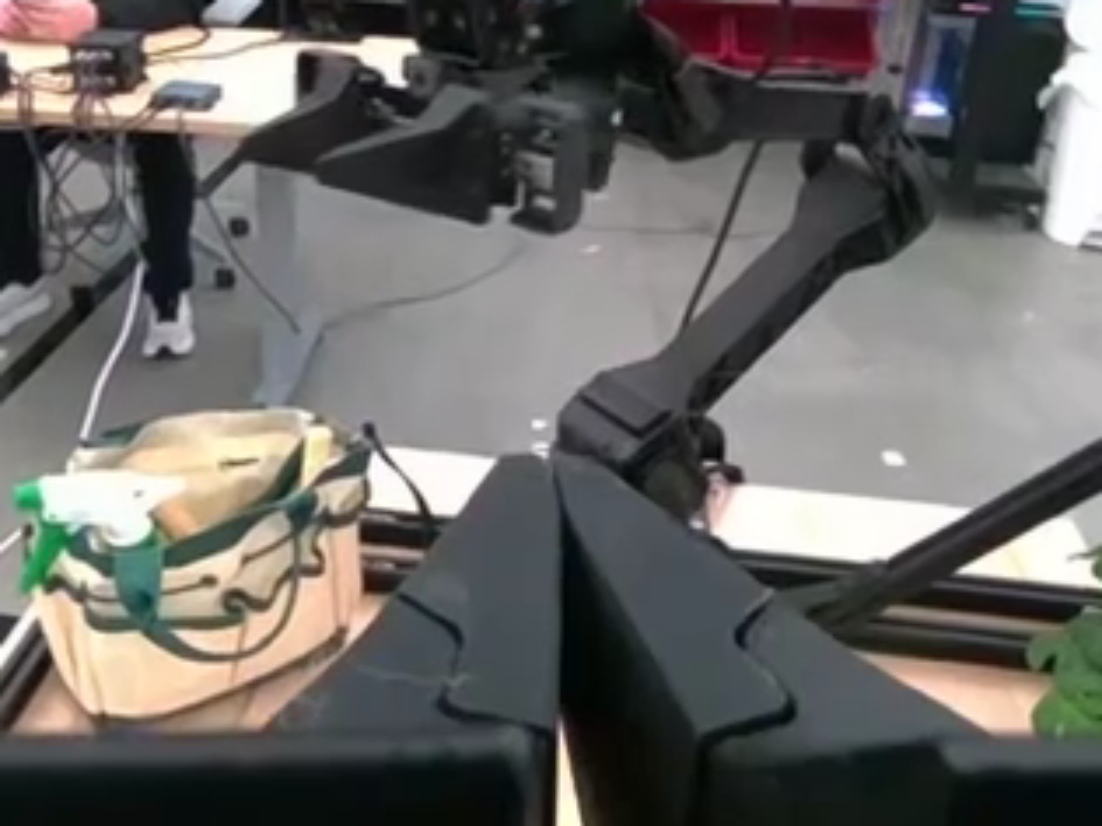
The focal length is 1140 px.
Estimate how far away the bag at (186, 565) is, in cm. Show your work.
True size ≈ 18.7 cm
Endpoints: (54, 565), (358, 565)
Size in the image = 358 − 54 = 304 px
Depth = focal length × true size / size in the image = 1140 × 18.7 / 304 = 70.1 cm
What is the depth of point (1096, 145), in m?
3.48
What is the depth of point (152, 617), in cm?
61.9
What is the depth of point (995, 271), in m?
3.53
